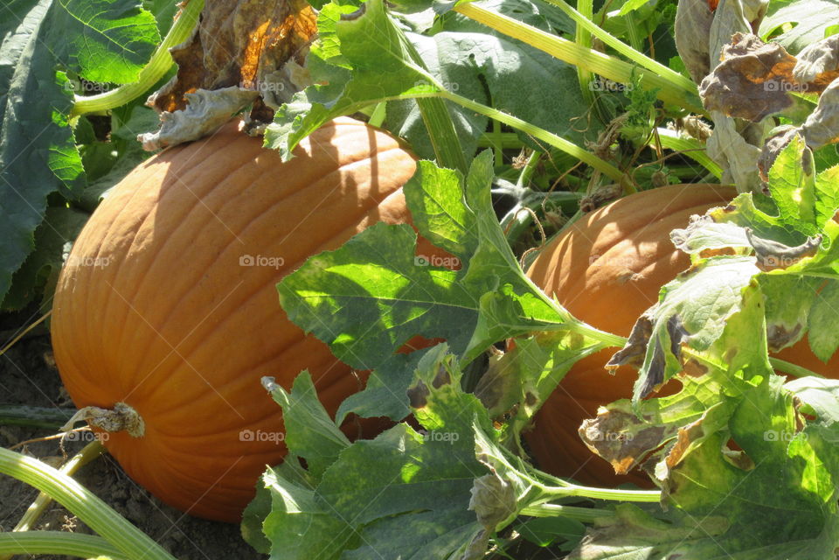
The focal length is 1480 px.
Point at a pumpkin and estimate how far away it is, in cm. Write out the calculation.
Pixel: (212, 300)
Opposite edges: (125, 468), (342, 118)
Size in the image = √((342 − 125)² + (468 − 118)²) = 412 px
Physical size ≈ 36.9 cm
Depth = focal length × physical size ÷ size in the image = 1480 × 36.9 ÷ 412 = 132.6 cm
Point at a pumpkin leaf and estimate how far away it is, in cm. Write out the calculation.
Pixel: (414, 290)
Opposite edges: (288, 316), (511, 253)
Size in the image = √((511 − 288)² + (316 − 253)²) = 232 px
Physical size ≈ 18.7 cm
Depth = focal length × physical size ÷ size in the image = 1480 × 18.7 ÷ 232 = 119.3 cm
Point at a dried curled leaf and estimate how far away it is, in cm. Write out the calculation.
Pixel: (197, 116)
Opposite edges: (142, 144), (252, 90)
Size in the image = √((252 − 142)² + (144 − 90)²) = 123 px
Physical size ≈ 11.5 cm
Depth = focal length × physical size ÷ size in the image = 1480 × 11.5 ÷ 123 = 138.4 cm
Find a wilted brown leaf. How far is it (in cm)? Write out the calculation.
Pixel: (750, 80)
Opposite edges: (703, 101), (794, 59)
Size in the image = √((794 − 703)² + (101 − 59)²) = 100 px
Physical size ≈ 7.7 cm
Depth = focal length × physical size ÷ size in the image = 1480 × 7.7 ÷ 100 = 114.0 cm
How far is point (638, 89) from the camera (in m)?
1.250
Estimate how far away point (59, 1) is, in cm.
149.7
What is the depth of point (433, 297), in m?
1.197
